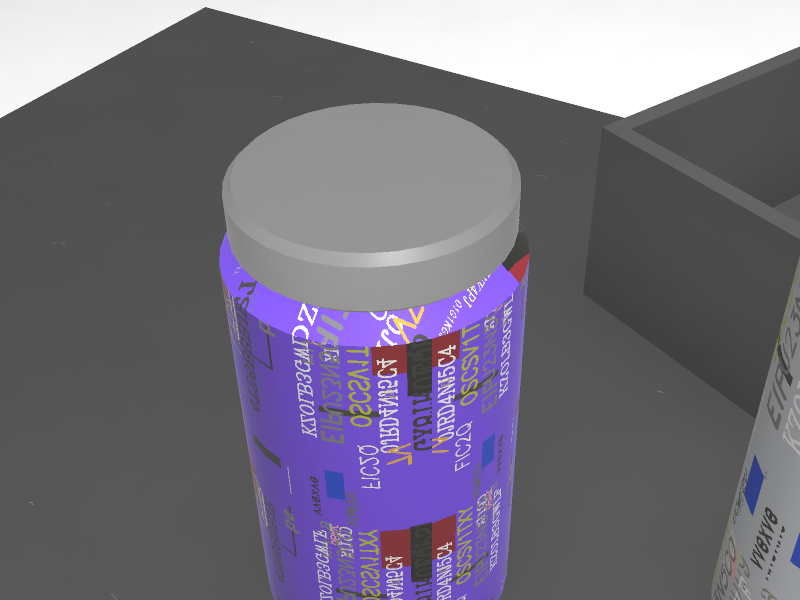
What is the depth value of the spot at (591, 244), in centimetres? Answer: 40.3
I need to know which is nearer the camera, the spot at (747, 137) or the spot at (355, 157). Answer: spot at (355, 157)
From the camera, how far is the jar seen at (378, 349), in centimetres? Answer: 21.5
